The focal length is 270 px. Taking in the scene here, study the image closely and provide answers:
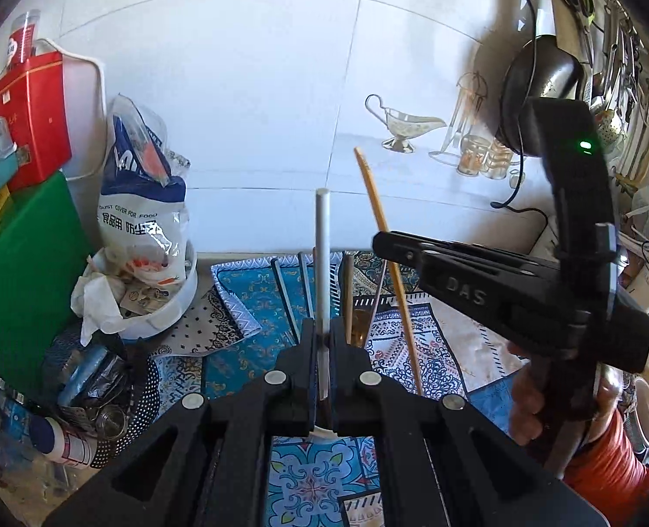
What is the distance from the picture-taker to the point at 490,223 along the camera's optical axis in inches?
19.31

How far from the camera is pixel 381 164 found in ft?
1.228

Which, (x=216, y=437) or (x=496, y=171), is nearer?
(x=216, y=437)

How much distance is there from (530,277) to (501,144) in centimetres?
41.0

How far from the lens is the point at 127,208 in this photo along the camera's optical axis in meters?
0.240

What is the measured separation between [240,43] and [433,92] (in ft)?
0.872

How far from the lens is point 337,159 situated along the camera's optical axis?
1.185ft

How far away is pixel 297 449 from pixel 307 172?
0.378 meters

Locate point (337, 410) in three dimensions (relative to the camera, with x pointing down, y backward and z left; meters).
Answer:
(0.043, -0.070, -0.004)

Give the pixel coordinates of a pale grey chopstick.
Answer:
(323, 257)

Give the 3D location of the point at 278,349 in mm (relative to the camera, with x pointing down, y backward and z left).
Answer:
(128, -380, 69)

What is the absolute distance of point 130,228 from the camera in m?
0.246

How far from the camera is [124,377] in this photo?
0.809ft

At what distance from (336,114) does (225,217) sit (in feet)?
0.749

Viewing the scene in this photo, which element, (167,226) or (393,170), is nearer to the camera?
(167,226)

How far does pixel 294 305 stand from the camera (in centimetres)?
44.2

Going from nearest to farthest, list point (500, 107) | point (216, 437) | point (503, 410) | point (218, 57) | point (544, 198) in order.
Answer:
point (216, 437) < point (218, 57) < point (500, 107) < point (503, 410) < point (544, 198)

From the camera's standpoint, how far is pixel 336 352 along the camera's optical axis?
98 millimetres
